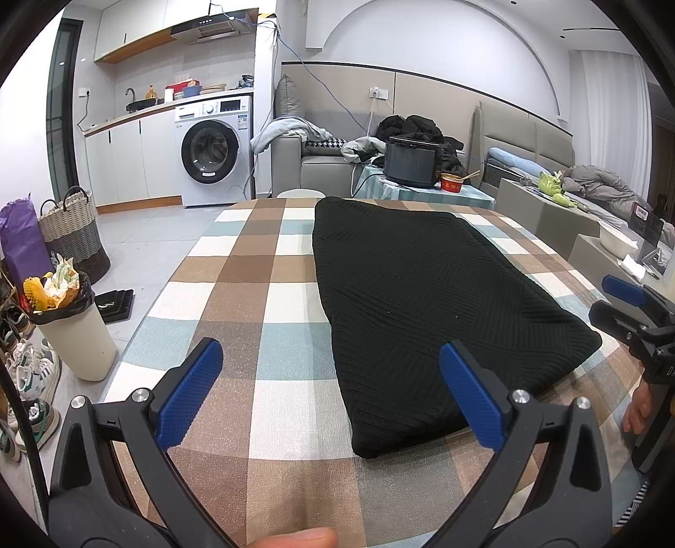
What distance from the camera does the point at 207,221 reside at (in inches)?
78.27

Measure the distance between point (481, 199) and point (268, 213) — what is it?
1.200 m

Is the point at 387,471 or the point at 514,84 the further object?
the point at 514,84

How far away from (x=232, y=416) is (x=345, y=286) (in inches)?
6.90

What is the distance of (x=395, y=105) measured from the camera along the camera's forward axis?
2415 millimetres

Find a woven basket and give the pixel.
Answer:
(74, 232)

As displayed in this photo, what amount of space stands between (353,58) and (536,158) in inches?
109.87

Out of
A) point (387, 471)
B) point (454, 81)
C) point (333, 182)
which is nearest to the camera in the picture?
point (387, 471)

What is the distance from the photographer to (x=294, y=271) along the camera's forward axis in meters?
0.358

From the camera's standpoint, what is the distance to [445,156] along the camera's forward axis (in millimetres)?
1491

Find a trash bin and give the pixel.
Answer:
[74,333]

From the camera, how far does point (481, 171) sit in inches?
108.50

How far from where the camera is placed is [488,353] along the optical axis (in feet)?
0.670

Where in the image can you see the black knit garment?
(422, 303)

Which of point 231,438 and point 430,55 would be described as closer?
point 231,438

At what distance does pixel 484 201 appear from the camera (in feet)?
3.982

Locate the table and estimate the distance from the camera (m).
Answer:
[236, 269], 0.354 m

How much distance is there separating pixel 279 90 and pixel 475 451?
2374 millimetres

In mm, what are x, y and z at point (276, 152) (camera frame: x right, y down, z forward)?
(-359, -826, 1728)

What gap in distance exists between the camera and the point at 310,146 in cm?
192.4

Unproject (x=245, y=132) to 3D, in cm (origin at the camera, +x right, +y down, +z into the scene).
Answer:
(-65.6, -108.4, 183.1)
